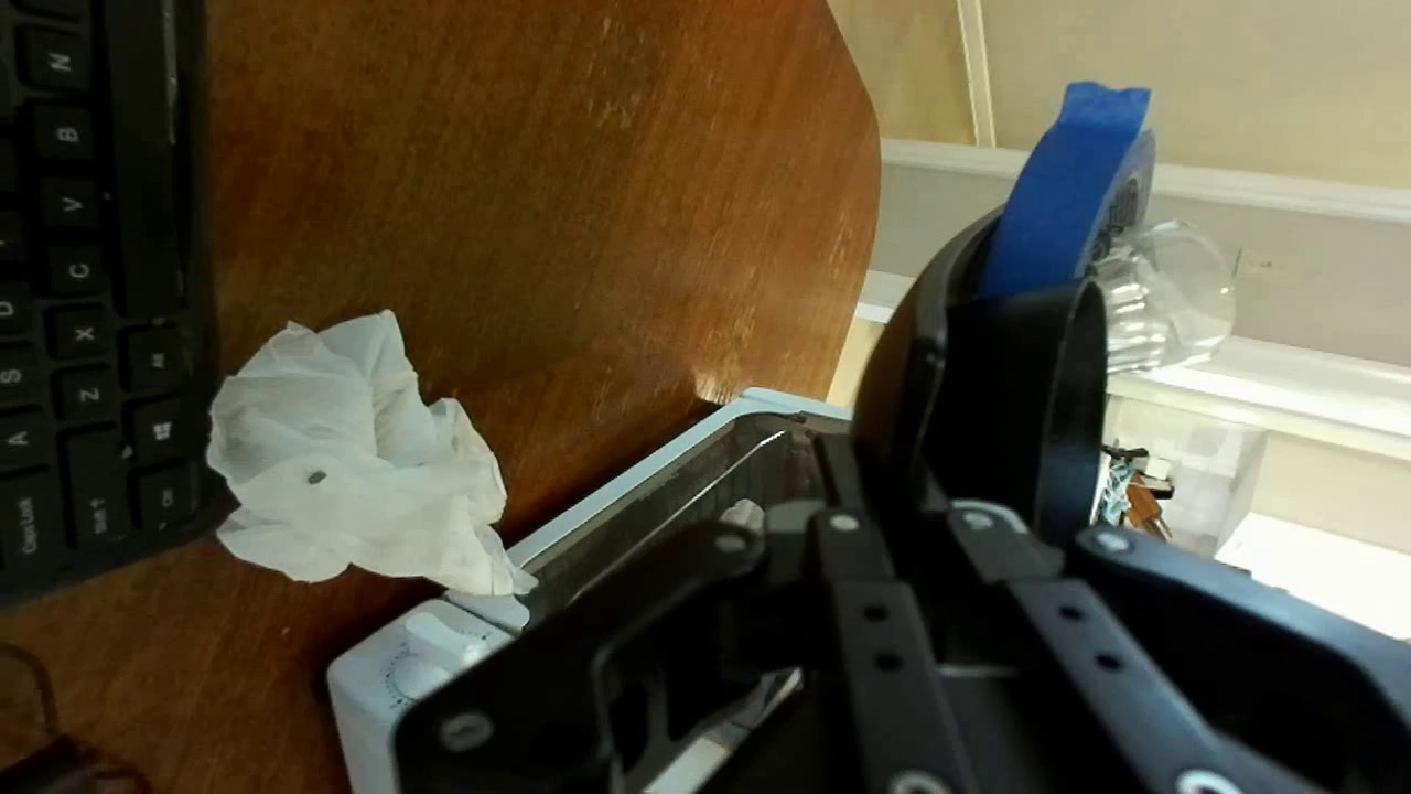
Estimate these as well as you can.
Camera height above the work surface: 29.9 centimeters
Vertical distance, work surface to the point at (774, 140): 0.0 centimeters
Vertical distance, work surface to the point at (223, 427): 2.4 centimeters
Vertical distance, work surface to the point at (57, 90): 1.8 centimeters
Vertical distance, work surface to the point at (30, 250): 1.8 centimeters
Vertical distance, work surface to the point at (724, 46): 0.0 centimeters
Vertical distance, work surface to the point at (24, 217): 2.0 centimeters
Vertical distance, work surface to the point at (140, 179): 1.8 centimeters
